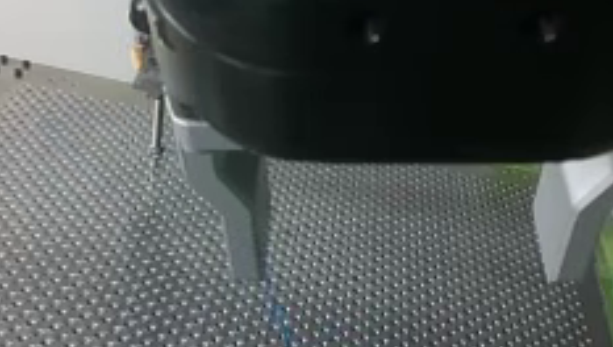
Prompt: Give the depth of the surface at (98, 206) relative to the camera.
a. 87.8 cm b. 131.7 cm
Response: a

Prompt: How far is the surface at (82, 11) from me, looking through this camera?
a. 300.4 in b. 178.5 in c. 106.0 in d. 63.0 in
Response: d

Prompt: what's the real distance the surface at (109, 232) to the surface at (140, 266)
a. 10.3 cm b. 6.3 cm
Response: b

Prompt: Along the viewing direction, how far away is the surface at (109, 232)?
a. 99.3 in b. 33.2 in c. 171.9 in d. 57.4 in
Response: b

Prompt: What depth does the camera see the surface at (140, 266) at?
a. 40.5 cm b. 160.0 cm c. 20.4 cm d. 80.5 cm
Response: d

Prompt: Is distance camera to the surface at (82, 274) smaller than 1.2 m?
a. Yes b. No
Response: a

